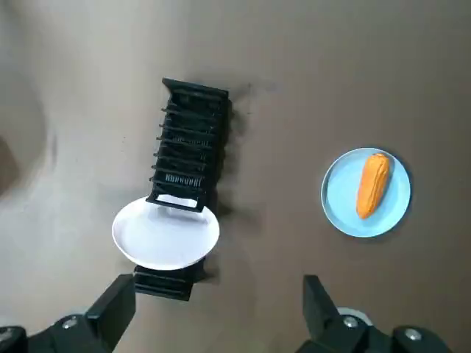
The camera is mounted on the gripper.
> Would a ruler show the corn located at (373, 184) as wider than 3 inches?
no
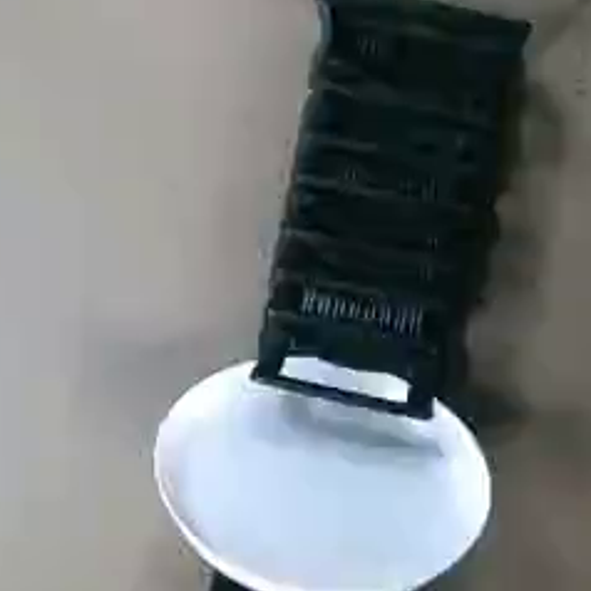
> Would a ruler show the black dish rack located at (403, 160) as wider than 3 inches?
yes
